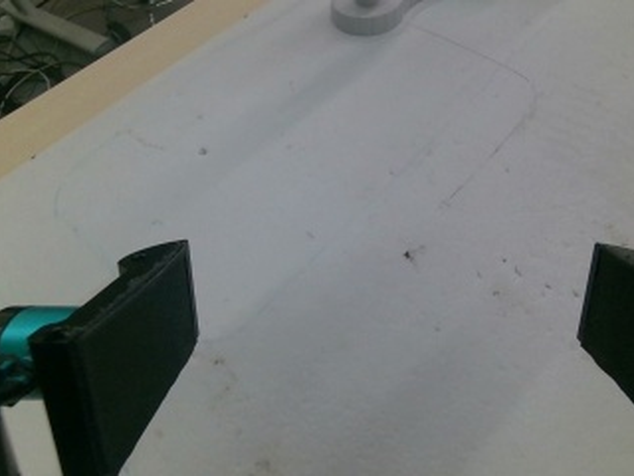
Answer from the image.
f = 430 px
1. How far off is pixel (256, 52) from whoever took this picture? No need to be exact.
34 centimeters.
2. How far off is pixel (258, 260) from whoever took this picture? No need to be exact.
24 centimeters.
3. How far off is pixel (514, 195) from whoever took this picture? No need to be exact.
25 centimeters.
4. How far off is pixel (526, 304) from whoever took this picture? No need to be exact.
21 centimeters.
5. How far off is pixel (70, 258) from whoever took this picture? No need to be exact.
26 centimeters.
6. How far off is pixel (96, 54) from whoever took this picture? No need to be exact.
139 centimeters.
